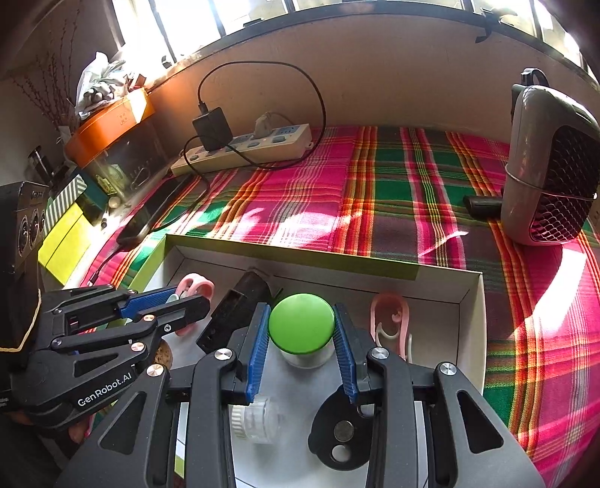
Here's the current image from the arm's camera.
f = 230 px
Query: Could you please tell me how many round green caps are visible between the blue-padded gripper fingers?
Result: There is one round green cap.
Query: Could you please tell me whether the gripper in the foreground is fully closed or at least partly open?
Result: At least partly open
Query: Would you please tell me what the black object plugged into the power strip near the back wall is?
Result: It is a black power adapter with a cable attached.
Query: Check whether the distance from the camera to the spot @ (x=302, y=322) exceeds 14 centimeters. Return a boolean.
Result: False
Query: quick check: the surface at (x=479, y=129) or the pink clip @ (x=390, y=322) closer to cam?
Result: pink clip @ (x=390, y=322)
